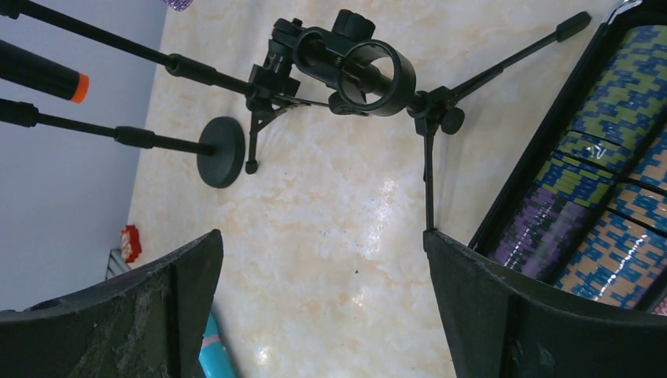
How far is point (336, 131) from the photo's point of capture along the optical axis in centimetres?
39.0

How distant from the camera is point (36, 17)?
0.233 m

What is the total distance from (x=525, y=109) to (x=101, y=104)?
30.03 inches

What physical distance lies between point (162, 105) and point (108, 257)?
15.39 inches

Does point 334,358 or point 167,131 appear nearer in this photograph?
point 334,358

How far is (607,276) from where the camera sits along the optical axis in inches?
7.72

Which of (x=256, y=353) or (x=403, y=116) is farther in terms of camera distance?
(x=256, y=353)

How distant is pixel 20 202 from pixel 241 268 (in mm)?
498

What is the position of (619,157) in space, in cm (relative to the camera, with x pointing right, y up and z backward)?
(17.0, 2.0, -20.0)

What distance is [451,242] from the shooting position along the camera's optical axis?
12.4 cm

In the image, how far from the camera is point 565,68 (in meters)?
0.255

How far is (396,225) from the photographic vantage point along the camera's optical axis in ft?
1.101

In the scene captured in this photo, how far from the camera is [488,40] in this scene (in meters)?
0.291

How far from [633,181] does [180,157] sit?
61.5 centimetres

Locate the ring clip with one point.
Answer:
[322, 57]

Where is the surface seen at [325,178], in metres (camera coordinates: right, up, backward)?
(-0.010, 0.015, -0.397)

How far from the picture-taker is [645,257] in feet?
0.616

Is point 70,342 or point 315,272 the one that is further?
point 315,272
